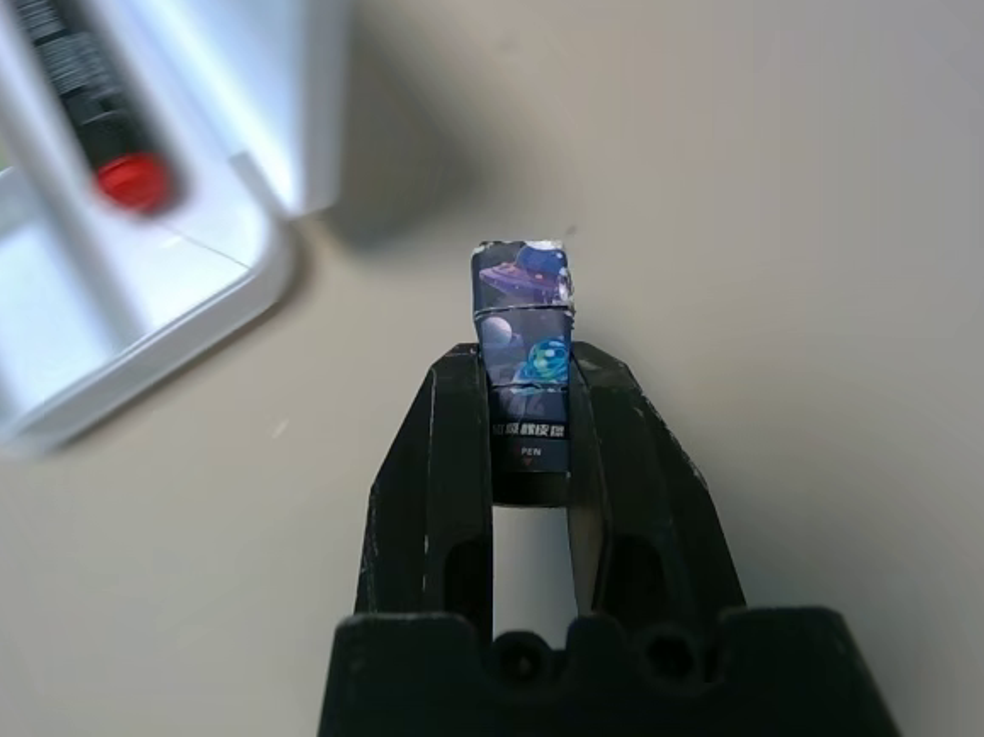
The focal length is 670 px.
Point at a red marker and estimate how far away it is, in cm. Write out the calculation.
Position in the image: (133, 177)
Edge pixels: (46, 75), (103, 46)
Apparent span = √((103 - 46)² + (75 - 46)²) = 64 px
Real span ≈ 1.6 cm
Distance from the camera = focal length · real span / apparent span = 670 · 1.6 / 64 = 16.8 cm
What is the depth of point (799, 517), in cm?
16.0
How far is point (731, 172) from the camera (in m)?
0.19
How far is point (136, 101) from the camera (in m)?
0.18
